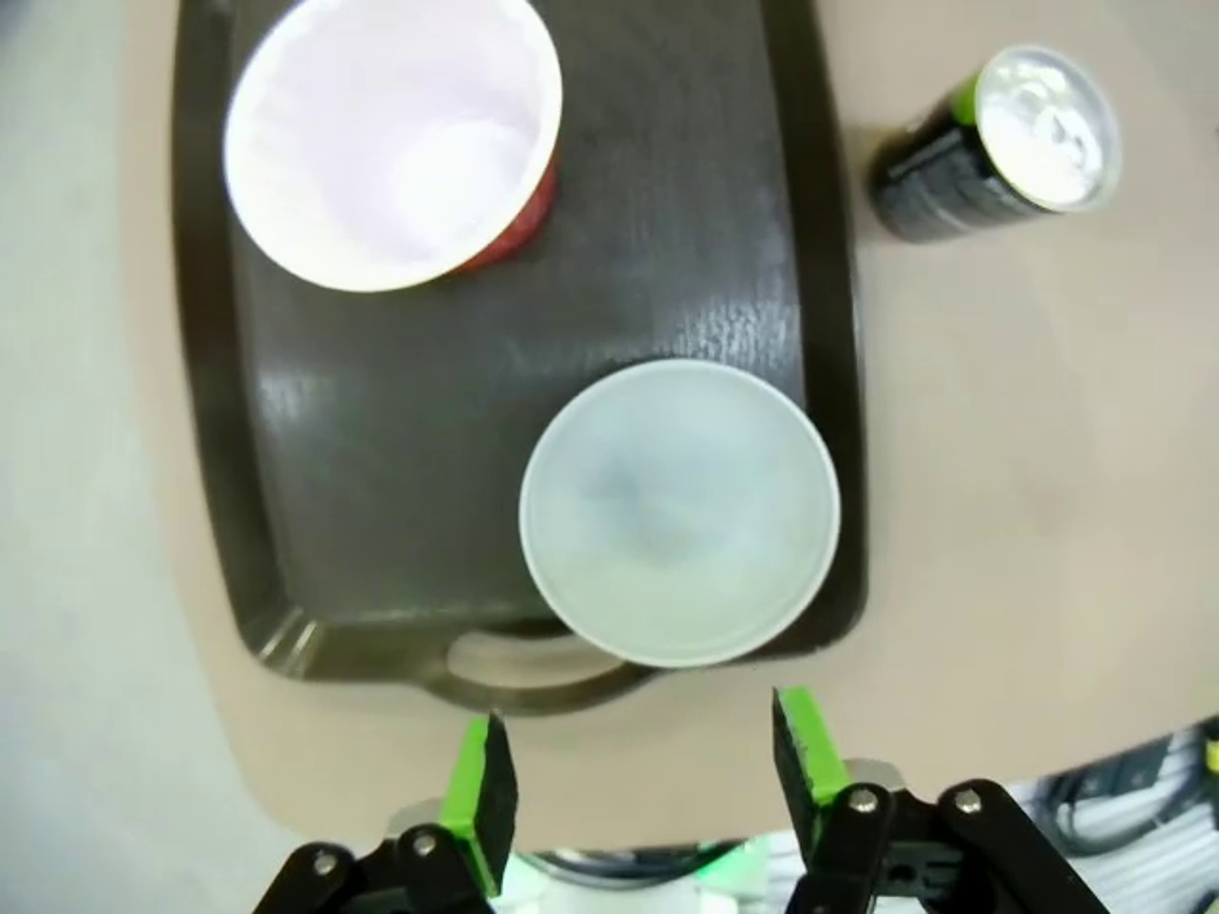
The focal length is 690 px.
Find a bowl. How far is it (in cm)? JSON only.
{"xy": [682, 511], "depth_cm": 29.0}
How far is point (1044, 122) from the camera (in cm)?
15.0
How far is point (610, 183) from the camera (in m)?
0.266
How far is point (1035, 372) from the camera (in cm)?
27.3
